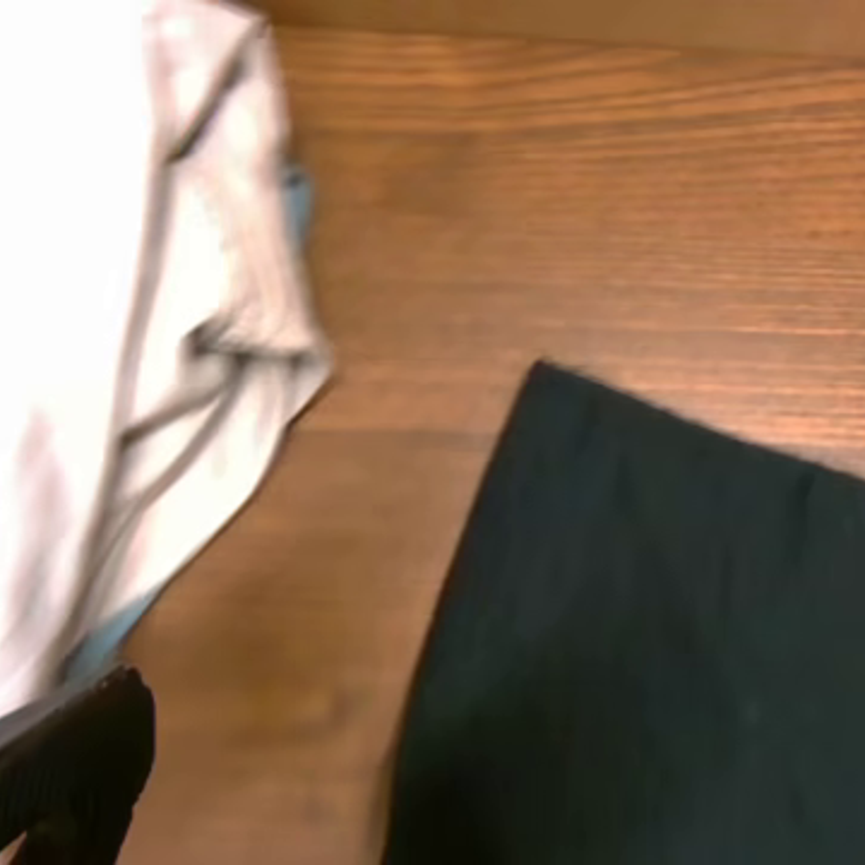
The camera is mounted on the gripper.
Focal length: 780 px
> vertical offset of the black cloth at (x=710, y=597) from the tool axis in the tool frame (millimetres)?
Go 95 mm down.
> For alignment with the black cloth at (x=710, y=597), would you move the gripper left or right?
Right, judging by the image.
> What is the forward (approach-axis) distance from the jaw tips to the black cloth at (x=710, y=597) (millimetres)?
About 144 mm along the axis.
